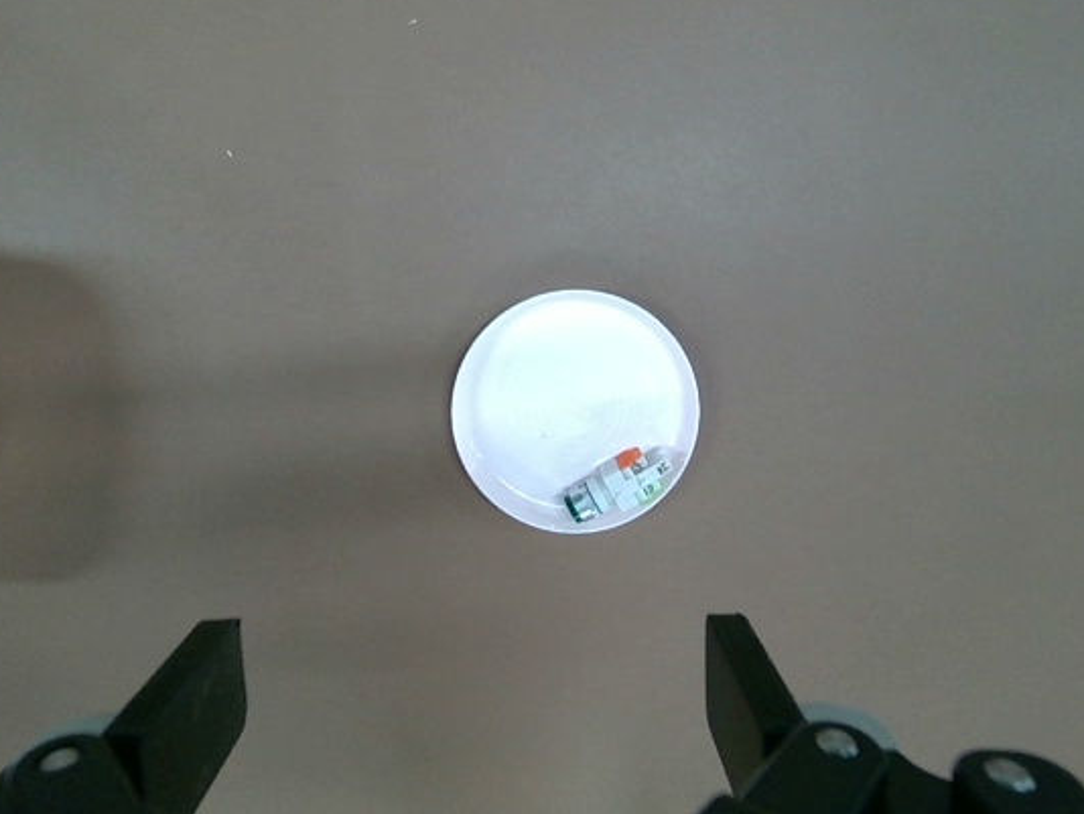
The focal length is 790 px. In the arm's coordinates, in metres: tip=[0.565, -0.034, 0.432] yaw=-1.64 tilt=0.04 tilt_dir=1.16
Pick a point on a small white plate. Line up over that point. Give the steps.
Small white plate: pixel (573, 378)
Spot straight below the gripper: (526, 366)
Error right in the image ≈ 0.035 m
Error up in the image ≈ -0.010 m
Image right, in the arm's axes = (cos(yaw), sin(yaw)) = (cos(-1.64), sin(-1.64)) = (-0.069, -0.998)
Image up, in the arm's axes = (-sin(yaw), cos(yaw)) = (0.998, -0.069)
Move = error right · image right + error up · image up = 0.035 · (-0.069, -0.998) + (-0.010) · (0.998, -0.069) = (-0.012, -0.034) m
Target = tip + move = (0.565, -0.034) + (-0.012, -0.034) = (0.553, -0.068) m
Length of the move = √((-0.012)² + (-0.034)²) = 0.036 m
Lined up to begin with (within 0.02 m)? 0.036 ≥ 0.02, so no
